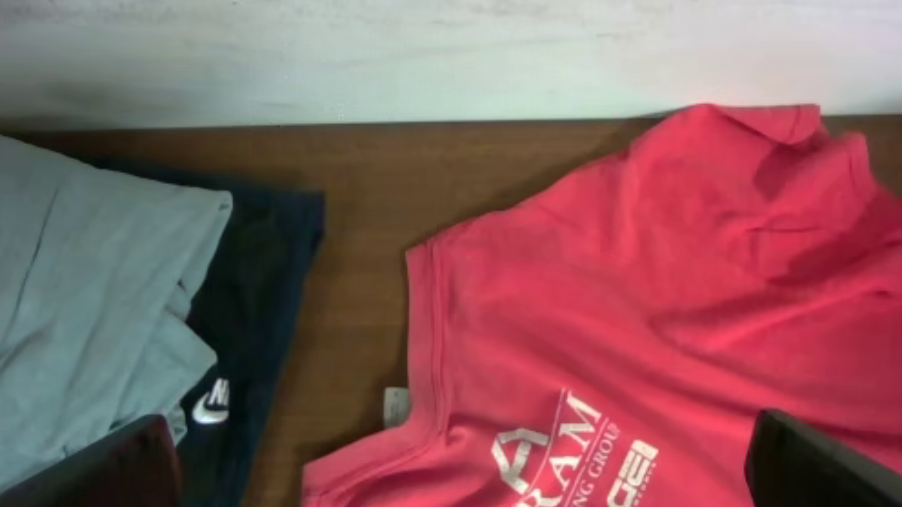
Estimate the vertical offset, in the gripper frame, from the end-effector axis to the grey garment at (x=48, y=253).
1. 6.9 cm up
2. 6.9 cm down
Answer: 2
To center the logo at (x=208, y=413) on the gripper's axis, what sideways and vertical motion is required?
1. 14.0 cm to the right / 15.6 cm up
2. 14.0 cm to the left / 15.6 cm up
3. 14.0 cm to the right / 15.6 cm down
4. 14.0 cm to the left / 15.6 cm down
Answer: 4
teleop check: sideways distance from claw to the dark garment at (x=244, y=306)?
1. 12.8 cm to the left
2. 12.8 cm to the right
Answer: 1
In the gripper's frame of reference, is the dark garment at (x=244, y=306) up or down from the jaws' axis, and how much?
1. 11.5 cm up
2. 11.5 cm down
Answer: 2
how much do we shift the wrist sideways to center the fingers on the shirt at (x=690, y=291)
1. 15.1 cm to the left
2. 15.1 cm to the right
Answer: 2
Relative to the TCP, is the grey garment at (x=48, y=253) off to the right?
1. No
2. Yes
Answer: 1
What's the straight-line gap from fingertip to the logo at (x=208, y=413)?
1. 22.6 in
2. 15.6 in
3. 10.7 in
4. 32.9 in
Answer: 3
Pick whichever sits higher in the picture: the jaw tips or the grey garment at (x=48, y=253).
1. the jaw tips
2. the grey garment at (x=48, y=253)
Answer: 2
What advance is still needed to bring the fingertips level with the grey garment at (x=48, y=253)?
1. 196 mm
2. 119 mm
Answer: 1
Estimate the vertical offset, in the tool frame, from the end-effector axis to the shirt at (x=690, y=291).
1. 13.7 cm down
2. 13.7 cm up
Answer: 1
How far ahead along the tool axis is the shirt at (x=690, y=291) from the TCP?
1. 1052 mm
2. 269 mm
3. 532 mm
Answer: 2
